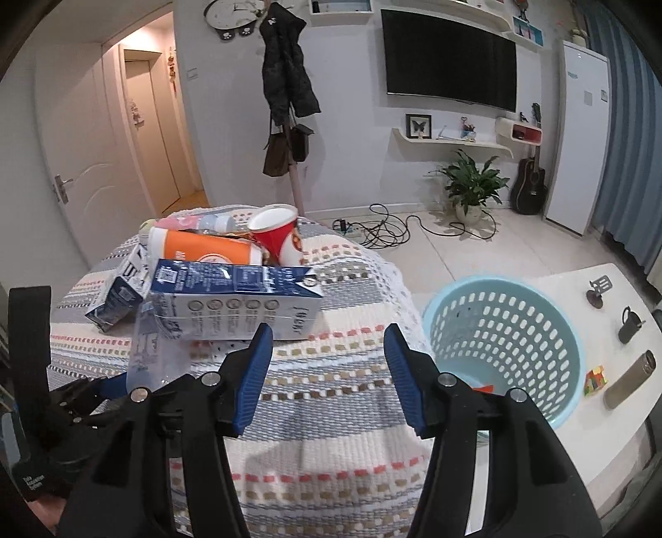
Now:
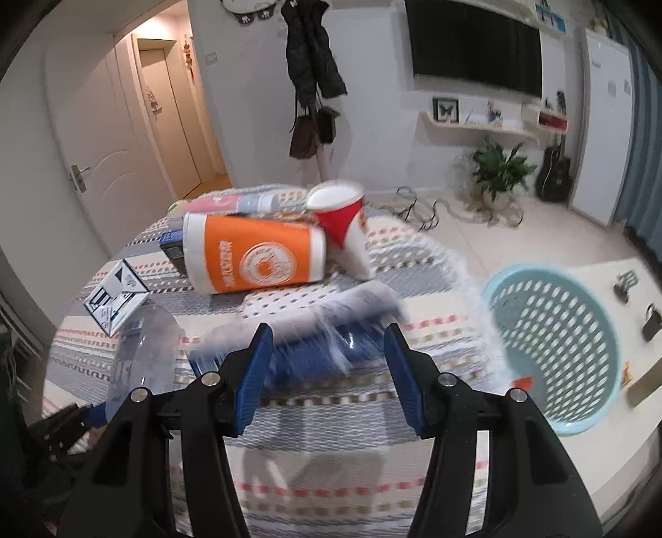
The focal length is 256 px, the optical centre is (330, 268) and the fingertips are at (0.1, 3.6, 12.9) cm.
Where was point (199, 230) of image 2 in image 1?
[160, 243]
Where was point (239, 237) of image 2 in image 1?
[192, 250]
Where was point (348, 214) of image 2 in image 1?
[281, 234]
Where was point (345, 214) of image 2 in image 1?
[279, 234]
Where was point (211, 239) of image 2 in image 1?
[169, 251]
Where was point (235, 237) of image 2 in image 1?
[188, 251]
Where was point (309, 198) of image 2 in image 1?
[252, 220]
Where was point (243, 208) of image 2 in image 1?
[202, 227]
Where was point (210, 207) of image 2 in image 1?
[174, 226]
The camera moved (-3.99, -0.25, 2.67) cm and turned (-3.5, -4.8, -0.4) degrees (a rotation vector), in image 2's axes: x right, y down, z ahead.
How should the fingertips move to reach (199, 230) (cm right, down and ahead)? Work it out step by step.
Same point in image 1: (160, 243)
Lens distortion: too large to triangulate
Estimated depth ≈ 18.9 cm
Right of the camera ≈ -10.8 cm
Down from the camera ≈ -3.2 cm
Offset = (right, down, depth) - fingertips = (-10.8, -3.2, 18.9) - (0.1, 3.6, 12.9) = (-10.9, -6.8, 6.0) cm
Between the fingers? no
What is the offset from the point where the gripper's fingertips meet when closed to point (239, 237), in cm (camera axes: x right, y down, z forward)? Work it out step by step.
Same point in image 1: (192, 250)
Lens distortion: too large to triangulate
Estimated depth ≈ 19.6 cm
Right of the camera ≈ -7.3 cm
Down from the camera ≈ -2.5 cm
Offset = (right, down, depth) - fingertips = (-7.3, -2.5, 19.6) - (0.1, 3.6, 12.9) = (-7.4, -6.1, 6.7) cm
Between the fingers? no
